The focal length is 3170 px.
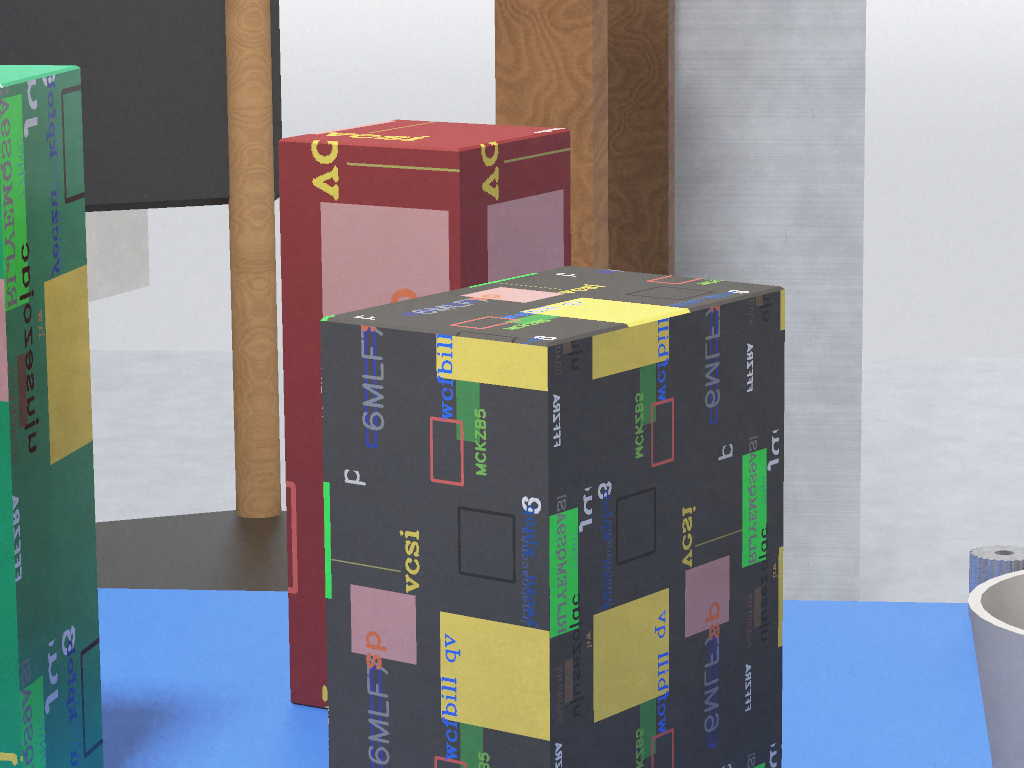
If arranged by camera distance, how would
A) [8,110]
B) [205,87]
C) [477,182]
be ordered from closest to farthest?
[8,110] < [477,182] < [205,87]

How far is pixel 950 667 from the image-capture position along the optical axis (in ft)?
3.338

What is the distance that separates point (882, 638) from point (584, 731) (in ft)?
1.095

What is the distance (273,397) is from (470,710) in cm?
122.1

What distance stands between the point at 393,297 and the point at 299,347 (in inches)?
1.52

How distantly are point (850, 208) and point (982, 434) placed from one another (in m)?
1.329

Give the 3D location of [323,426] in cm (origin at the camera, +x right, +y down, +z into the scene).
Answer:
(-4.5, 1.0, 75.2)

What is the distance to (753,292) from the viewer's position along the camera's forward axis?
2.556ft

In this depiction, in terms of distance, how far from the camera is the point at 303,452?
964 millimetres

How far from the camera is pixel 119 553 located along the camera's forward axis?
6.132 ft

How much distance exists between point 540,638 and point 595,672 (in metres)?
0.022

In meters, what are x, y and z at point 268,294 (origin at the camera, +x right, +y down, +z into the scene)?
(-0.149, -0.055, 1.937)

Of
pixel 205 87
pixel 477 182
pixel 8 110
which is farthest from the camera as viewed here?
pixel 205 87

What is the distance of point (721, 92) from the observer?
3239 mm

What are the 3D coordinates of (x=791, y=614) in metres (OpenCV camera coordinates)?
(0.096, 0.079, 1.085)

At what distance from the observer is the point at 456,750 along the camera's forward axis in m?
0.743

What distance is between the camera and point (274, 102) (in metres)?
1.930

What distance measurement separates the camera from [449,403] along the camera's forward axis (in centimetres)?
72.8

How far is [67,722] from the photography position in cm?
86.9

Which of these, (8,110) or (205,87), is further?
(205,87)

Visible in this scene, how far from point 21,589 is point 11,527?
0.71 inches

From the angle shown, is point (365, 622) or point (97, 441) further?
point (97, 441)
